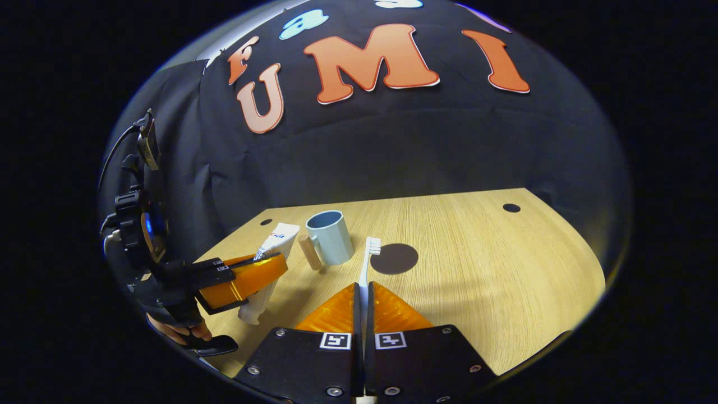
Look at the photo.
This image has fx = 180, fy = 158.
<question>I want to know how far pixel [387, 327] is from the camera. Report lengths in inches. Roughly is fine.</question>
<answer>About 3 inches</answer>
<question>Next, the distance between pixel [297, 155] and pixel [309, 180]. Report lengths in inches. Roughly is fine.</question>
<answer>About 5 inches</answer>
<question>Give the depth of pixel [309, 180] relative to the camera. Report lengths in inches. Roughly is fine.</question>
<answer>About 25 inches</answer>
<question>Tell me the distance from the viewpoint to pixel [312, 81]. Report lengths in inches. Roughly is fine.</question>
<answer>About 16 inches</answer>
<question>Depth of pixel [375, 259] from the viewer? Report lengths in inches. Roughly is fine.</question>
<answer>About 13 inches</answer>
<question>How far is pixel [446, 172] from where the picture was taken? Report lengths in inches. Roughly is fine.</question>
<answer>About 19 inches</answer>
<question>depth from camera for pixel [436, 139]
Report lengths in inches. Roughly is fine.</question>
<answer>About 17 inches</answer>
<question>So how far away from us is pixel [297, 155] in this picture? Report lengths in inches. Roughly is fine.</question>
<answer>About 23 inches</answer>
